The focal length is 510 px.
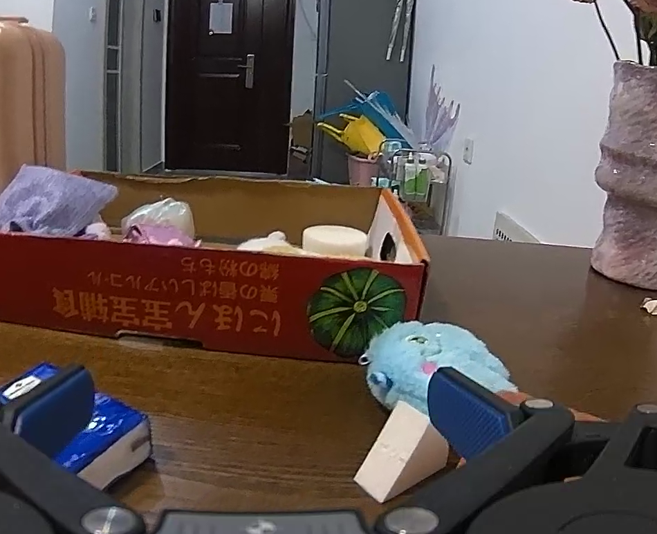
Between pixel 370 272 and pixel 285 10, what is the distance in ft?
15.159

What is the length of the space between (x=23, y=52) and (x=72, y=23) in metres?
2.618

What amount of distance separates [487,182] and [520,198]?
28.1 cm

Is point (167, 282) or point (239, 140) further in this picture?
point (239, 140)

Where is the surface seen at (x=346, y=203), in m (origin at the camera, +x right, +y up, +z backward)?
(0.019, 0.064, -0.515)

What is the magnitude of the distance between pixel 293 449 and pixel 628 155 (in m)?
0.460

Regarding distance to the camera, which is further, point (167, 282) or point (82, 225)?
point (82, 225)

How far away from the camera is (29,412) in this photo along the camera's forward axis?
8.9cm

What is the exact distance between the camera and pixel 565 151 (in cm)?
111.4

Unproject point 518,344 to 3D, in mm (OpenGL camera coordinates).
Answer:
(144, -59, -367)

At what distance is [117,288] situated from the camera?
0.999 ft

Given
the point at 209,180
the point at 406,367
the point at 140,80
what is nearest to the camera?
the point at 406,367

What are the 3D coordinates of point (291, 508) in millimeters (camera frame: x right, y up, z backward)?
(-14, -104, -205)

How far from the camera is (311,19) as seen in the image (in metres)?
4.311

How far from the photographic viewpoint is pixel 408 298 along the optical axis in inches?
12.13

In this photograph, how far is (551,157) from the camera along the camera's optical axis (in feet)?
3.882

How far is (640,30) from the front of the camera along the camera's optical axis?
16.55 inches

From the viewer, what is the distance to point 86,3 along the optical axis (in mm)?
2607

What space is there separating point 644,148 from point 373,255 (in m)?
0.316

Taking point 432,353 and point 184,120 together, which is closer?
point 432,353

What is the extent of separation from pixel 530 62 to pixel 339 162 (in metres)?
1.796

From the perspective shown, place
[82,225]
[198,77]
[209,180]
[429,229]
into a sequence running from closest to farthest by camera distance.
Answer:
[82,225]
[209,180]
[429,229]
[198,77]

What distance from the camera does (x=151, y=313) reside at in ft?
1.021
